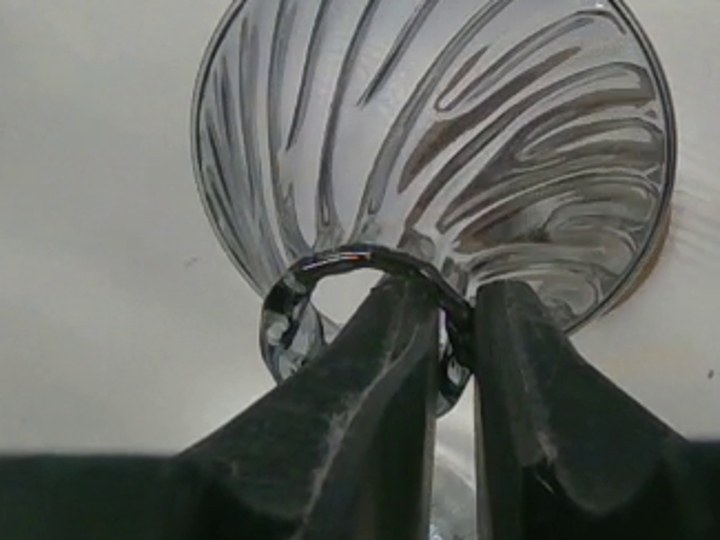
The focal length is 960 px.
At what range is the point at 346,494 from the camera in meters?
0.069

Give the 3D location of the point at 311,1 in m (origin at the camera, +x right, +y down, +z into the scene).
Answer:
(-0.010, -0.055, 0.193)

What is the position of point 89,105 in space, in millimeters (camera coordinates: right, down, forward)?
(-118, -74, 434)

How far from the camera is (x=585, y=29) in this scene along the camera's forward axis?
189 mm

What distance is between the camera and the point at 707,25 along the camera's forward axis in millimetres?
356

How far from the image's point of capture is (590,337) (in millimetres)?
368

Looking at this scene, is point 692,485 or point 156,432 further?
point 156,432

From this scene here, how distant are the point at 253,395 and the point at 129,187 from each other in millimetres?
106

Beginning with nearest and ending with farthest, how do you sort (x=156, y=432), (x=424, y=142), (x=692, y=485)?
1. (x=692, y=485)
2. (x=424, y=142)
3. (x=156, y=432)

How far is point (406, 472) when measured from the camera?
0.105 metres

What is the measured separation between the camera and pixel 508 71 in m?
0.189

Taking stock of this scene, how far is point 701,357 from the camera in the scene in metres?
0.355

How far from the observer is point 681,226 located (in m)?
0.358

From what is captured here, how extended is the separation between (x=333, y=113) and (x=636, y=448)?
0.124m

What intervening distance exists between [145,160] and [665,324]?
0.755 ft

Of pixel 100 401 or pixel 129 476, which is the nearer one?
pixel 129 476

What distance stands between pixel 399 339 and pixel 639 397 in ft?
0.886

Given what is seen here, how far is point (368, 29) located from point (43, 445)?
30.5 cm

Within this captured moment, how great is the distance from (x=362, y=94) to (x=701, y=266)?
0.213 m

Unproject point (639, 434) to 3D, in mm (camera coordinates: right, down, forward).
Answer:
(25, 15, 85)

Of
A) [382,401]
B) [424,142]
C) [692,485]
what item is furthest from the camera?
[424,142]

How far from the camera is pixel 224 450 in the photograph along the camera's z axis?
0.085 metres

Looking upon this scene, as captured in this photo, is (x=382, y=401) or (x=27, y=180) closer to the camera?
(x=382, y=401)
